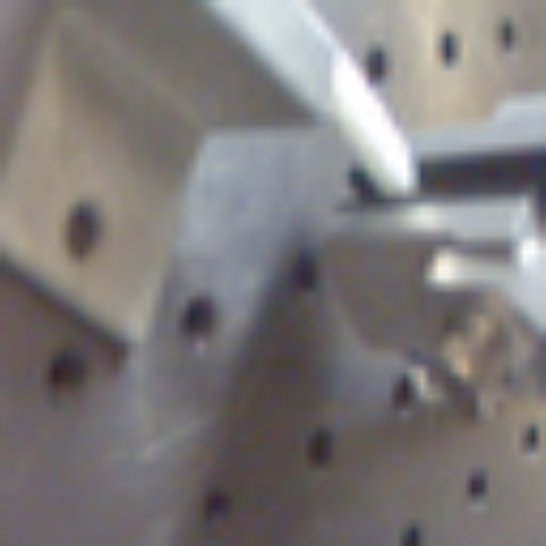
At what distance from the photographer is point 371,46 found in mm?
161

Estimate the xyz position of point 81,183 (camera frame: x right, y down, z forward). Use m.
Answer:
(-0.025, -0.009, 0.115)

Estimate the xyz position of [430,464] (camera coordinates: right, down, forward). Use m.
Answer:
(0.032, 0.029, 0.178)

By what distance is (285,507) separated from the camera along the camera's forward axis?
0.149m

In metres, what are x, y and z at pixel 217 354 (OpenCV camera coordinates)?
(-0.008, 0.009, 0.137)

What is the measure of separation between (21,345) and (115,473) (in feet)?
0.069

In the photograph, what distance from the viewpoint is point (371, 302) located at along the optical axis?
132 millimetres

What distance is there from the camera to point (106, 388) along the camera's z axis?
123 mm

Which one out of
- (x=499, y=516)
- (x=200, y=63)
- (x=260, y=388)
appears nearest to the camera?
(x=200, y=63)

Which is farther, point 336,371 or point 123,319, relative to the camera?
point 336,371

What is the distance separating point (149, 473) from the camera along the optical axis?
129mm

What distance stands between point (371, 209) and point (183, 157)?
0.090ft

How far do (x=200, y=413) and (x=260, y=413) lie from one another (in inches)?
0.49

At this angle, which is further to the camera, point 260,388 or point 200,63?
point 260,388

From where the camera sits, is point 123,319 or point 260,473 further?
point 260,473

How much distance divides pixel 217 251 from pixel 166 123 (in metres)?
0.019

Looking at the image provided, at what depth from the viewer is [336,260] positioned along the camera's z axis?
13.1 centimetres

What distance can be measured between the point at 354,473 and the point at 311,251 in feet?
0.107

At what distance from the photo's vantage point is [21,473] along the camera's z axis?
114 mm

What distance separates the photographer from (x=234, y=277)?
139 mm

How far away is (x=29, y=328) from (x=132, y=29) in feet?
0.106

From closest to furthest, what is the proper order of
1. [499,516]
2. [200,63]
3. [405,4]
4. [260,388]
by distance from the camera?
[200,63] < [260,388] < [405,4] < [499,516]

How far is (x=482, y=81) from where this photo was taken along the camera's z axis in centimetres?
18.7
